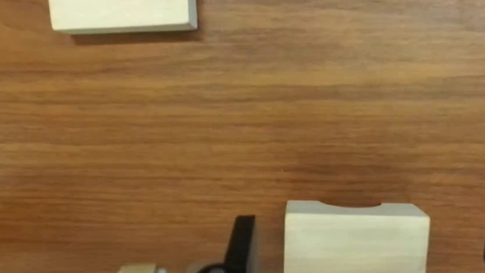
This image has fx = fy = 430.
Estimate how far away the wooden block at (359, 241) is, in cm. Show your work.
Real size ≈ 5.9 cm
Edges: (284, 239), (428, 244)
Size in the image = √((428 − 284)² + (244 − 239)²) = 144 px
Depth = focal length × real size / size in the image = 430 × 5.9 / 144 = 17.6 cm
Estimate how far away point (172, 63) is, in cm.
20.1
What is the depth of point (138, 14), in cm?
18.2
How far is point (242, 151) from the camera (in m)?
0.208
